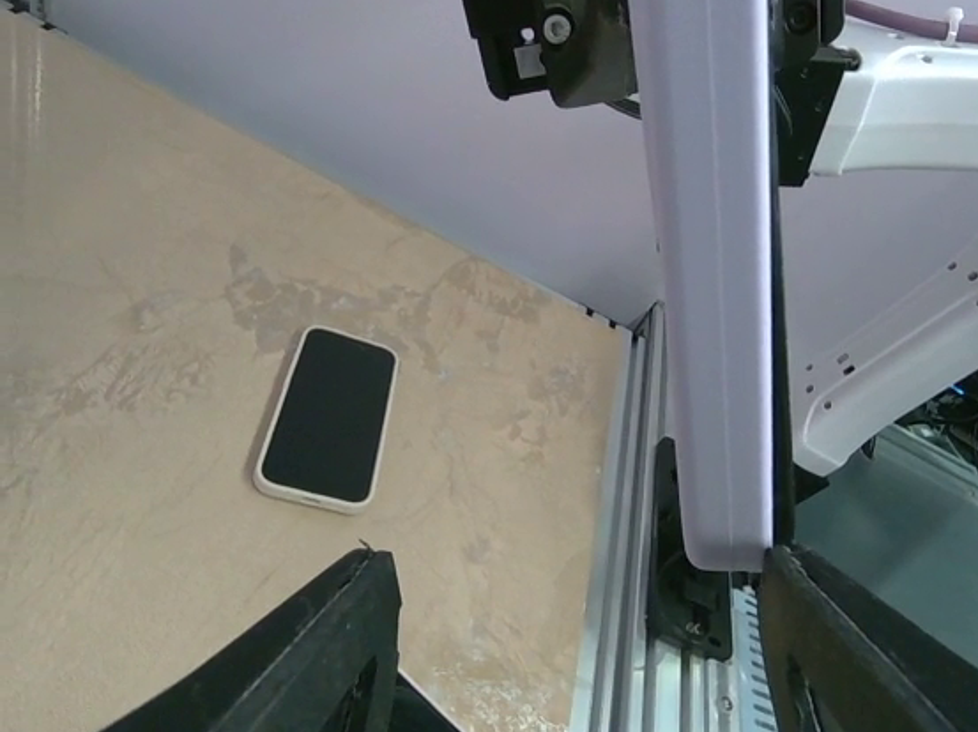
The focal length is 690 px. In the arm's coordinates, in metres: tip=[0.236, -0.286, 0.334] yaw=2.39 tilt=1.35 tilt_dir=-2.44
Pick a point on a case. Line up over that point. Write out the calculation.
Case: pixel (706, 269)
Where the gripper would land: below the picture
Error right in the picture ≈ -0.006 m
Error up in the picture ≈ 0.014 m
Picture right, in the arm's axes = (cos(yaw), sin(yaw)) = (cos(2.39), sin(2.39)) = (-0.731, 0.683)
Picture up, in the arm's axes = (-sin(yaw), cos(yaw)) = (-0.683, -0.731)
Move = error right · picture right + error up · picture up = -0.006 · (-0.731, 0.683) + 0.014 · (-0.683, -0.731) = (-0.005, -0.014) m
Goal = tip + move = (0.236, -0.286) + (-0.005, -0.014) = (0.231, -0.300) m
Distance to move = √((-0.005)² + (-0.014)²) = 0.015 m
Lined up already (within 0.02 m)? 0.015 < 0.02, so yes
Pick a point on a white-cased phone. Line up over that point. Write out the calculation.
White-cased phone: pixel (328, 416)
Where the gripper would land: below the picture
Error right in the picture ≈ -0.037 m
Error up in the picture ≈ 0.283 m
Picture right, in the arm's axes = (cos(yaw), sin(yaw)) = (cos(2.39), sin(2.39)) = (-0.731, 0.683)
Picture up, in the arm's axes = (-sin(yaw), cos(yaw)) = (-0.683, -0.731)
Move = error right · picture right + error up · picture up = -0.037 · (-0.731, 0.683) + 0.283 · (-0.683, -0.731) = (-0.166, -0.232) m
Goal = tip + move = (0.236, -0.286) + (-0.166, -0.232) = (0.070, -0.518) m
Distance to move = √((-0.166)² + (-0.232)²) = 0.285 m
Lined up already (within 0.02 m)? 0.285 ≥ 0.02, so no
